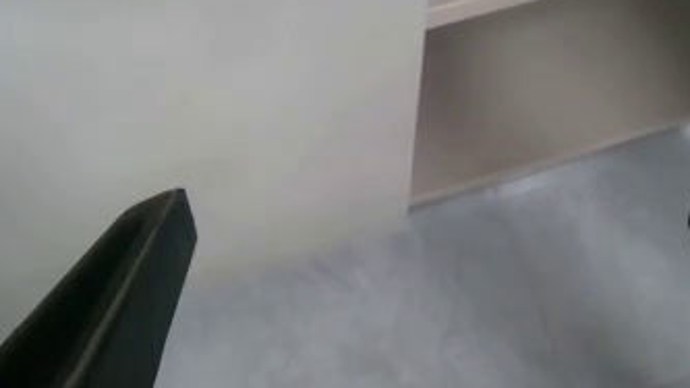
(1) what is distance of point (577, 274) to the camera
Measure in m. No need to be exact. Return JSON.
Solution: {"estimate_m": 0.68}
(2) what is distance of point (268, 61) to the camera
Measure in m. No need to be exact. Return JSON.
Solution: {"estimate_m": 0.29}
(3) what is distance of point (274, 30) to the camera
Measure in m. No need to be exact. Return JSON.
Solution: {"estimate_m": 0.27}
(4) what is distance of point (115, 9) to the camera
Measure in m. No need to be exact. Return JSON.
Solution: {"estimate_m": 0.23}
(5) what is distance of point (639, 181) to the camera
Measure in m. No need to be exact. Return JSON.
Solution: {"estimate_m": 0.71}
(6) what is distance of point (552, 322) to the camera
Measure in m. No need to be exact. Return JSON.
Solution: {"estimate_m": 0.67}
